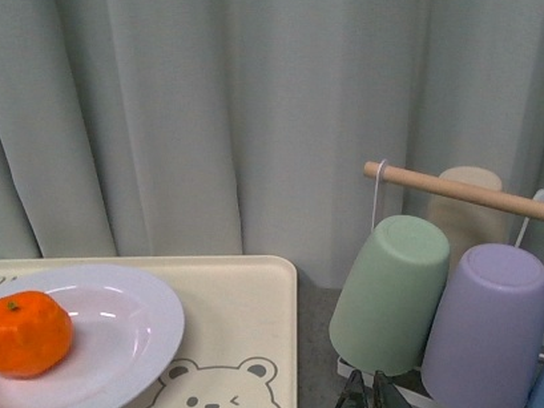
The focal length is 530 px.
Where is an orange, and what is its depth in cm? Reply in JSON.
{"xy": [24, 331], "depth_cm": 43.4}
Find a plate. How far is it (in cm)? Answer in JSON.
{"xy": [125, 311], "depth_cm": 52.5}
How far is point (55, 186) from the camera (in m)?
0.541
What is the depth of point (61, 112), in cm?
49.6
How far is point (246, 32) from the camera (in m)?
0.470
